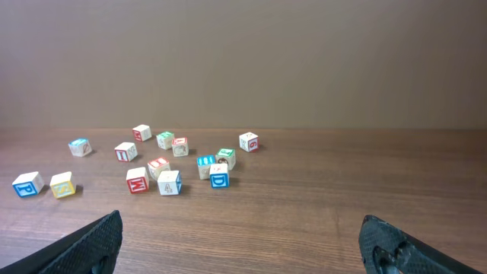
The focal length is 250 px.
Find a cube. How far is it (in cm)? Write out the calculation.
Location: (27, 185)
Endpoints: (26, 174), (30, 195)
Span in the image = sqrt((30 - 26)^2 + (195 - 174)^2) = 21 px
Real span ≈ 3.9 cm
Distance = focal length * real span / span in the image = 250 * 3.9 / 21 = 46.4 cm
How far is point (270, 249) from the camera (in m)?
0.30
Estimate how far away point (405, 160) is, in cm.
46.6
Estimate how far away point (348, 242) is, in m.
0.31
